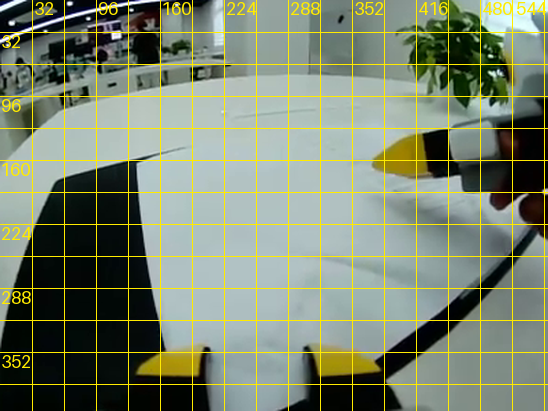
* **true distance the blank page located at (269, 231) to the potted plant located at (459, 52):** 828 mm
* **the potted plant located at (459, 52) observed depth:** 613 mm
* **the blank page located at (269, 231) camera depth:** 193 mm
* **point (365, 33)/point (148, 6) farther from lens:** Point (148, 6)
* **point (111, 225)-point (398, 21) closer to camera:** Point (111, 225)
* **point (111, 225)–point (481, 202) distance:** 328 mm
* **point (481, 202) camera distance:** 222 mm
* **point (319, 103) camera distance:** 583 mm
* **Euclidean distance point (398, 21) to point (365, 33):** 458 mm
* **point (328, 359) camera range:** 92 mm
